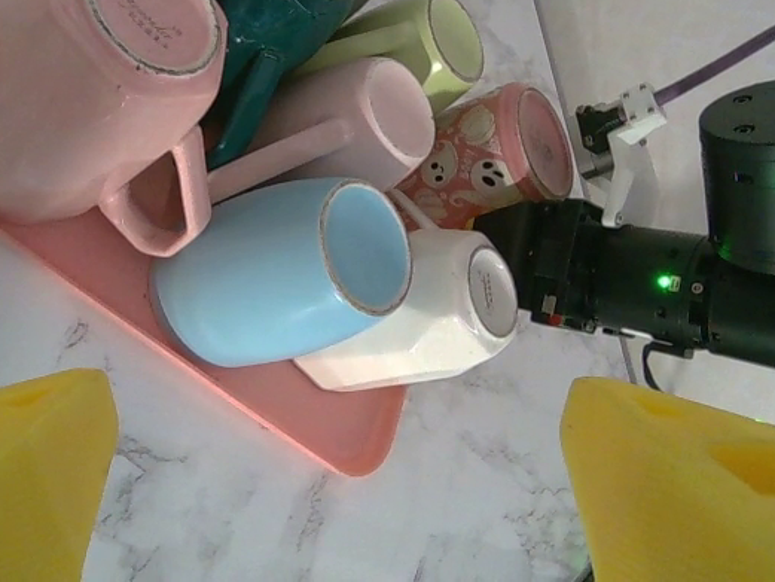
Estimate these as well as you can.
Question: Sweeping across the image from its right edge, which of the light blue mug seen at column 301, row 262 or the handle seen at column 149, row 238 would the gripper draw level with first?
Answer: the light blue mug

Question: If the handle seen at column 149, row 238 stays put and the white mug seen at column 457, row 317 is nudged sideways toward it, is the white mug seen at column 457, row 317 nudged right or left?
Answer: left

Question: Suppose I rotate this shot 90° counterclockwise to make it portrait. Will the light blue mug seen at column 301, row 262 sit higher or lower in the frame than the pink mug seen at column 73, row 75?
Answer: higher

Question: Which way should the pink mug seen at column 73, row 75 be pushed to move it toward the nearest side edge of the photo, right or left?
Answer: left

